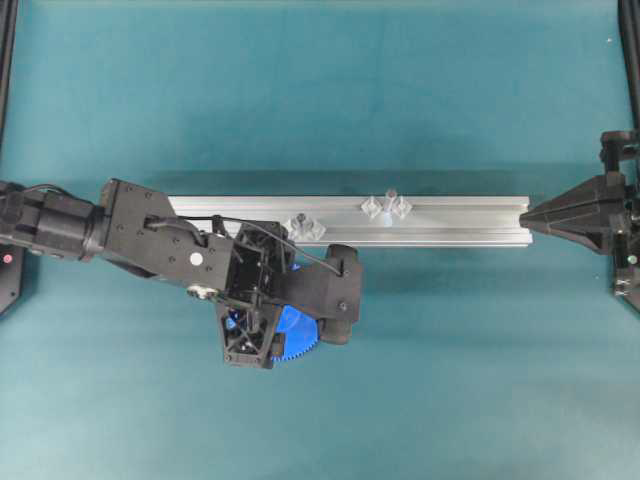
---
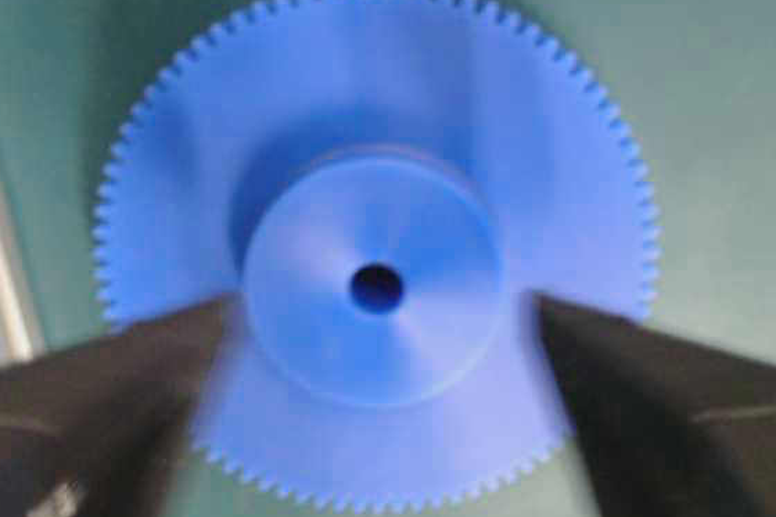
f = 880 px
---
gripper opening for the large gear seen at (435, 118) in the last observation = 99 millimetres
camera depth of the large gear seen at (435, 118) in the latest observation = 187 millimetres
